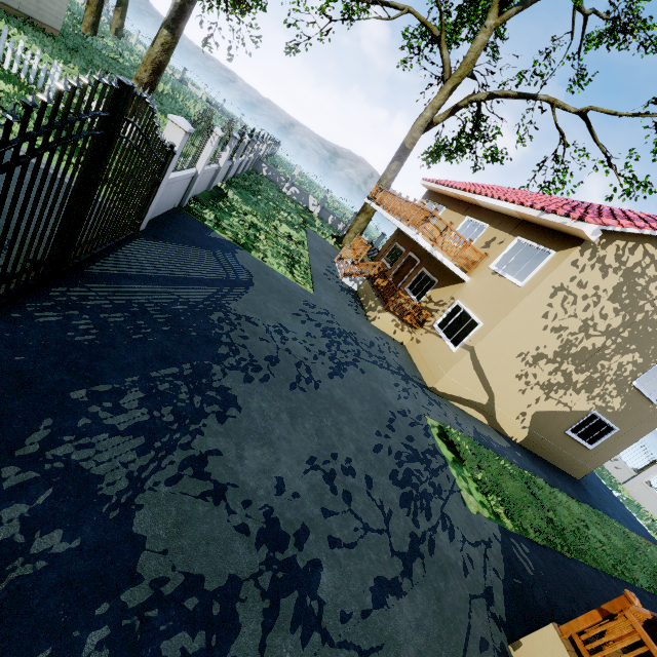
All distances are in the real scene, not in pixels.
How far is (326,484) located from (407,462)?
262 centimetres

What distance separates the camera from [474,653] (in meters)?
4.36

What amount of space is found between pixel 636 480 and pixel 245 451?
2649cm

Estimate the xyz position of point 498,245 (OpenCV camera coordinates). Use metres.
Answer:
(6.50, -3.16, 12.57)

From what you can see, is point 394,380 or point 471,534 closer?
point 471,534

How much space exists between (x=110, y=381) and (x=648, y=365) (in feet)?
54.6

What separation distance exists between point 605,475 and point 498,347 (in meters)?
15.8

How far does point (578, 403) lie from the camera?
12.8 meters

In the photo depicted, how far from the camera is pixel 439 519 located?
6.16 m

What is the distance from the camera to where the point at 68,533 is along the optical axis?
276cm

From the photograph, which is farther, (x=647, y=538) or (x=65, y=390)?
(x=647, y=538)

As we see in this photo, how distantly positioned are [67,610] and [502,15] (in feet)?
97.7

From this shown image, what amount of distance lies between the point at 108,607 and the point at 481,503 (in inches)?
301

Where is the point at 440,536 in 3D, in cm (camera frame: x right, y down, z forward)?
(198, 367, 580)

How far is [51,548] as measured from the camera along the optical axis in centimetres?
263

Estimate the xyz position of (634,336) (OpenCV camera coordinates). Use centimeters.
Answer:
(1065, 27, 1141)

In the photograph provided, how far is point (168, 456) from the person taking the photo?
12.6ft

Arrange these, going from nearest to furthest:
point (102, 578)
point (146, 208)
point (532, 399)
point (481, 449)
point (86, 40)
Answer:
point (102, 578) < point (146, 208) < point (481, 449) < point (532, 399) < point (86, 40)

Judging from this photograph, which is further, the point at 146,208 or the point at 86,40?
the point at 86,40

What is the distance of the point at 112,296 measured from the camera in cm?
530

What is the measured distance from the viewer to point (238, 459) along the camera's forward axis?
14.4 feet

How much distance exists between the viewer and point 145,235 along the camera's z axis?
750 centimetres

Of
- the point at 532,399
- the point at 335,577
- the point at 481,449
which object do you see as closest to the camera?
the point at 335,577
